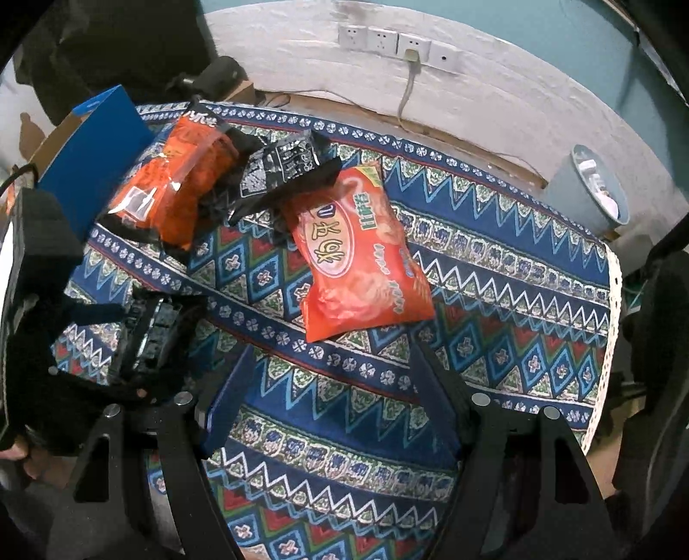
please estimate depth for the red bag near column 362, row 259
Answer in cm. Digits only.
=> 18
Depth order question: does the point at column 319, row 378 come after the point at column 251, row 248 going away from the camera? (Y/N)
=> N.
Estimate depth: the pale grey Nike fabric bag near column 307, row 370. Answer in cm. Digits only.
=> Not visible.
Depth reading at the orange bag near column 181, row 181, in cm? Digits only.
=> 18
